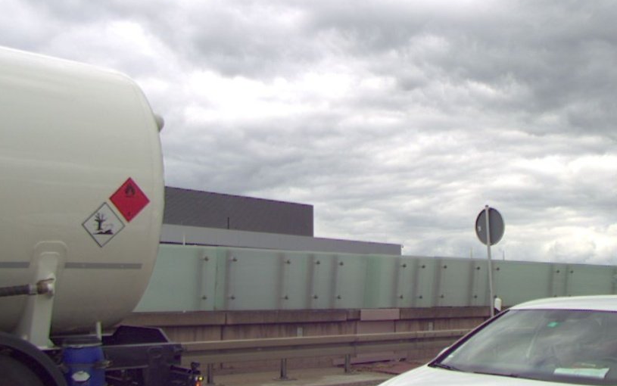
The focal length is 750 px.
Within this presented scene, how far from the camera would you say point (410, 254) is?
582 inches

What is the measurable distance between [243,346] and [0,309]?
215 inches

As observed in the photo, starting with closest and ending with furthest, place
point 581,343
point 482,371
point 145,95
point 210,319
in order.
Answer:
point 482,371
point 581,343
point 145,95
point 210,319

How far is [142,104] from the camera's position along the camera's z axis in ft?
20.8

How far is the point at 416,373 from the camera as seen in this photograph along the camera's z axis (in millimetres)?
4830

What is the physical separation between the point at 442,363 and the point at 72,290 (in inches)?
112

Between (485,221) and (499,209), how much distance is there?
15.9 inches

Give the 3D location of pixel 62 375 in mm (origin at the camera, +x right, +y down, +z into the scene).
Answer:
(-2026, 1445, 6175)

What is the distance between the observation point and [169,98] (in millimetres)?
6617

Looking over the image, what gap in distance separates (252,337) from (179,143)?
5.08 metres

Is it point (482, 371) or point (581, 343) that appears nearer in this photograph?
point (482, 371)

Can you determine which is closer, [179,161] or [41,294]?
[41,294]

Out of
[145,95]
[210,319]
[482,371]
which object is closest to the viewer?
[482,371]

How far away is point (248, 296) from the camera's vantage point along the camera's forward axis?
41.0ft

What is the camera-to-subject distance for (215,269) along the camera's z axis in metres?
12.1

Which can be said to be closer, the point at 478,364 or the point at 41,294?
the point at 478,364

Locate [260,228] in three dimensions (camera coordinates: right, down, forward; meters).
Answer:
(-5.06, 3.60, 79.61)

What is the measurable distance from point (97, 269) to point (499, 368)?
10.6 feet

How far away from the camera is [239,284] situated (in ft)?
40.7

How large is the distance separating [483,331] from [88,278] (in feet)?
10.1

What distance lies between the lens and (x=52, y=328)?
6211 mm

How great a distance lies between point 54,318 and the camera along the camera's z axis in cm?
614

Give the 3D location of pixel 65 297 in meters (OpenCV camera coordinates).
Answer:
(-1.92, 0.79, 5.99)
